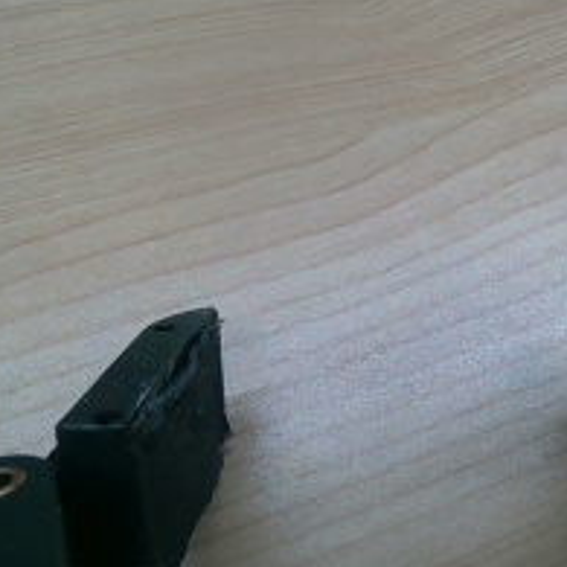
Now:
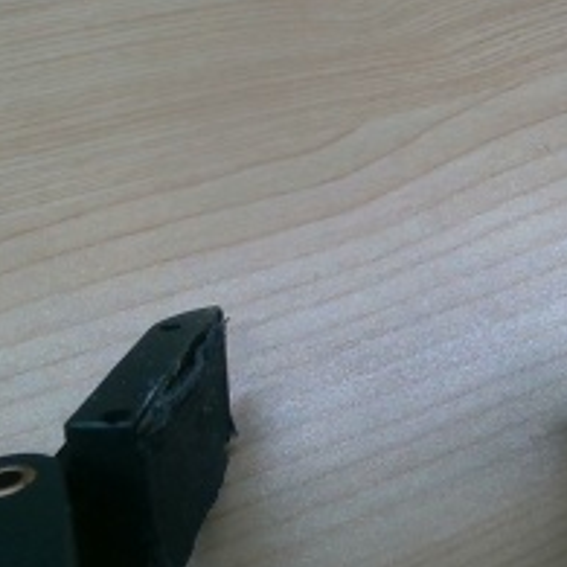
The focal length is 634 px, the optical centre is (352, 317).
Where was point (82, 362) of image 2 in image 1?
[88, 373]
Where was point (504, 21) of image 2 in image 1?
[515, 28]
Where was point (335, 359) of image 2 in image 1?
[345, 372]
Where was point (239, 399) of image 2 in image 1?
[247, 413]
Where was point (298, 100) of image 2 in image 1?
[306, 107]
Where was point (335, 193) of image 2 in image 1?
[345, 202]
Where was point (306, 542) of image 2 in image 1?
[315, 560]
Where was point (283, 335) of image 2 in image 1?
[292, 348]
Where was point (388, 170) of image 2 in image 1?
[398, 179]
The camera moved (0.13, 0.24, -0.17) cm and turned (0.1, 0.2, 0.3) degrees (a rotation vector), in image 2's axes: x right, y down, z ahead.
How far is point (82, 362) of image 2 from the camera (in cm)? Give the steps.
Match in image 1: (88, 373)
Lens distortion: small
Without the rotation = (88, 373) rotated by (-0.1, -0.2, -0.3) degrees = (86, 376)
Shift in y = 376 − 362 = 14 px
Pixels from centre = 376 − 317 = 59 px
Depth = (focal length × move down − pixels from centre × move ahead) ÷ shift = (634 × 0.24 − 59 × (-0.17)) ÷ 14 = (152.16 − (-10.03)) ÷ 14 = 162.19 ÷ 14 = 11.6 cm
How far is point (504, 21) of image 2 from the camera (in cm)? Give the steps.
Match in image 1: (515, 28)
Lens distortion: small
Without the rotation = (515, 28) rotated by (-0.1, -0.2, -0.3) degrees = (511, 29)
Shift in y = 29 − 21 = 8 px, too small to triangulate
Depth by eye ≈ 16.2 cm
